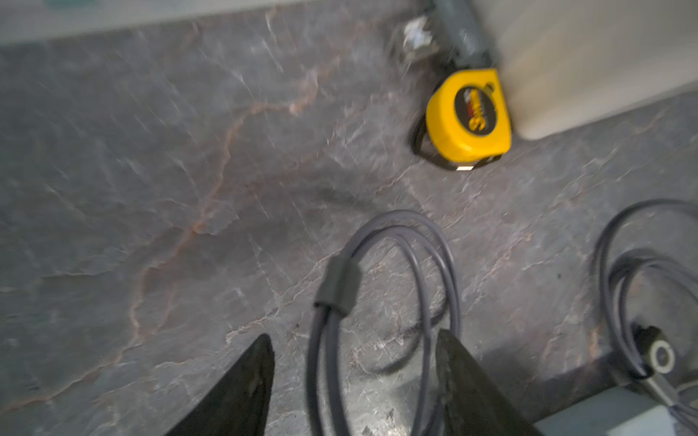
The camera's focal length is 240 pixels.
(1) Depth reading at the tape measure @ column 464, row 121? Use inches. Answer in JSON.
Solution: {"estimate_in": 6.4}
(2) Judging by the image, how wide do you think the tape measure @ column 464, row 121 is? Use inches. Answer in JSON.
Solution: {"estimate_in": 2.4}
